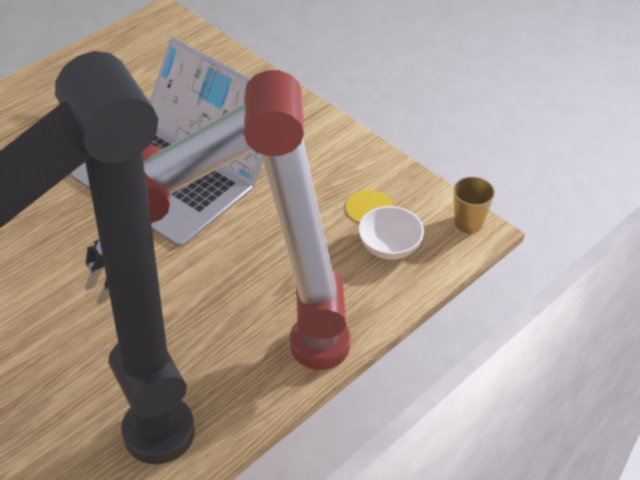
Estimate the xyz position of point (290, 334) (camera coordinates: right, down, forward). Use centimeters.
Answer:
(-5.4, 17.3, 185.9)

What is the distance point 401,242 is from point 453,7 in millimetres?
2148

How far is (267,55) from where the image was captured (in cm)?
375.0

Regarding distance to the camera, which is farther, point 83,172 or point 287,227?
point 83,172

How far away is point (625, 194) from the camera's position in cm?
327.0

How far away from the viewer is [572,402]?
5.114ft

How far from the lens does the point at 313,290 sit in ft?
5.608

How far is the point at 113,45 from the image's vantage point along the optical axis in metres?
2.496

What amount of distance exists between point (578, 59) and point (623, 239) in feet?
8.610

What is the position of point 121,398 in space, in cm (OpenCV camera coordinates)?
(-35.2, 28.1, 180.0)

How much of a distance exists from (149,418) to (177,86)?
85.2 centimetres

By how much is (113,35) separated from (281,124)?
4.088ft

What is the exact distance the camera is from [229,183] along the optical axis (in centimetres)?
215.2

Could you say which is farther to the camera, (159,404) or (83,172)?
(83,172)

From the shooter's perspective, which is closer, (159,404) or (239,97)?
(159,404)

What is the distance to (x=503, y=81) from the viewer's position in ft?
11.996

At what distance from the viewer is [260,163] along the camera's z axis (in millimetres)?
2133
